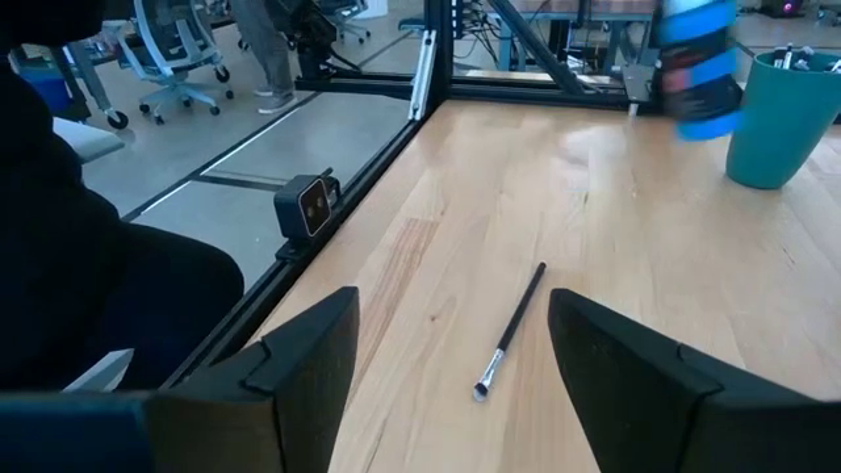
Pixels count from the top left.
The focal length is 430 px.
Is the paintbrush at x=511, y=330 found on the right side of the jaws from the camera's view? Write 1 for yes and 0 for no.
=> 1
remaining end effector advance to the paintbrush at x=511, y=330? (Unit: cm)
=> For the fingertips to be even with the paintbrush at x=511, y=330, the arm must advance 16.4 cm.
